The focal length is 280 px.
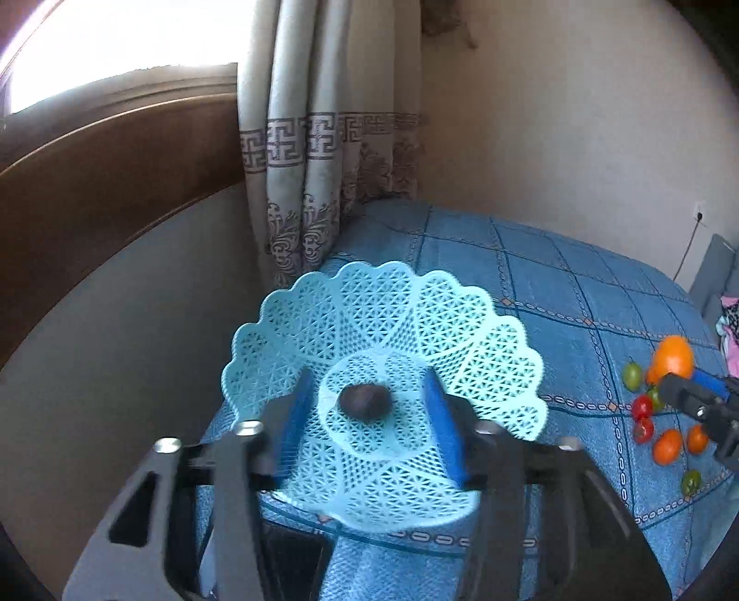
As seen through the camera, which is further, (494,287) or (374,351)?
(494,287)

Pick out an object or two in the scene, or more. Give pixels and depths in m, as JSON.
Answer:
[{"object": "pale blue lattice basket", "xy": [462, 319], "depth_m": 0.241}]

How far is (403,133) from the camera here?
25.41 inches

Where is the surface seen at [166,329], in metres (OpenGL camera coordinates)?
(-0.207, -0.026, -0.240)

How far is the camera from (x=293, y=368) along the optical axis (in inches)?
8.53

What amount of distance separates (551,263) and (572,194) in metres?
0.837

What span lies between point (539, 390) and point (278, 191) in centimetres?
31.3

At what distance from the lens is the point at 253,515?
0.044m

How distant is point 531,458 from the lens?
0.060 meters

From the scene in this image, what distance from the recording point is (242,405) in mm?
158

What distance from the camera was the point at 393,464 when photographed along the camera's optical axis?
6.78 inches

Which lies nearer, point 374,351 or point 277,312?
point 277,312

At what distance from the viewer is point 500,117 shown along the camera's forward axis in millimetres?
830

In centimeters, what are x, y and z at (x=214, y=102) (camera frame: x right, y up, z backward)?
(-16.4, 21.6, -21.6)

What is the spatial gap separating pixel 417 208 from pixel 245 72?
0.394 metres

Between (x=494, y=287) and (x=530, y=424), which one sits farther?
(x=494, y=287)

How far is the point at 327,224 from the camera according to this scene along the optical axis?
11.98 inches

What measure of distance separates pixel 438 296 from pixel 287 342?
137mm
